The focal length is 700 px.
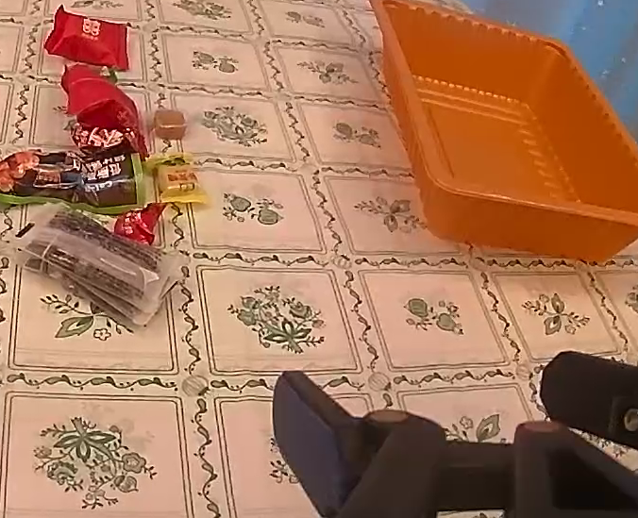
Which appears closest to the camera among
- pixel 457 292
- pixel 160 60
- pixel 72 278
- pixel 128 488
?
pixel 128 488

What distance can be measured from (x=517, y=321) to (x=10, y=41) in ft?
1.412

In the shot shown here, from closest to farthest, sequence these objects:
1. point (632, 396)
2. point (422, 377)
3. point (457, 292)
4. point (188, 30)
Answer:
point (632, 396), point (422, 377), point (457, 292), point (188, 30)

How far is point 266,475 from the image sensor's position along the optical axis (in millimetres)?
322

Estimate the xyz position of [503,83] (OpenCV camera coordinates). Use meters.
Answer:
(0.183, -0.162, 0.651)

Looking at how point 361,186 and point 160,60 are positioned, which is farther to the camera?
point 160,60

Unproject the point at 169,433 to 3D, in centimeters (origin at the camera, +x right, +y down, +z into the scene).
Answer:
(-6.8, 8.3, 32.1)

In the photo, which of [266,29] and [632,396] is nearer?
[632,396]

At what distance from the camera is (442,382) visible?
39.4 centimetres

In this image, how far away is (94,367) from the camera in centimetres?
33.2

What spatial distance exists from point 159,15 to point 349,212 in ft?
0.874

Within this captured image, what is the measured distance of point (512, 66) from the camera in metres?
0.643

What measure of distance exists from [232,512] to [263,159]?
0.257m

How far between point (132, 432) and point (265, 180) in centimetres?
21.0

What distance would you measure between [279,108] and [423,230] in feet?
0.490

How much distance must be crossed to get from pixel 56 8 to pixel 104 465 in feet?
1.373

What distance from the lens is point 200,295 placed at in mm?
386

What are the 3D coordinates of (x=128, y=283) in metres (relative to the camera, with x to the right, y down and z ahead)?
(-0.096, 0.013, 0.350)

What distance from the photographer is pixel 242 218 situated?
0.438 meters

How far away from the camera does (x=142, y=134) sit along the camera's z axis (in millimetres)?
470

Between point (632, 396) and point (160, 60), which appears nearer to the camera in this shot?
point (632, 396)

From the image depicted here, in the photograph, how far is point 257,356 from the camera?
369 mm

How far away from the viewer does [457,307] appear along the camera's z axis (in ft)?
1.445
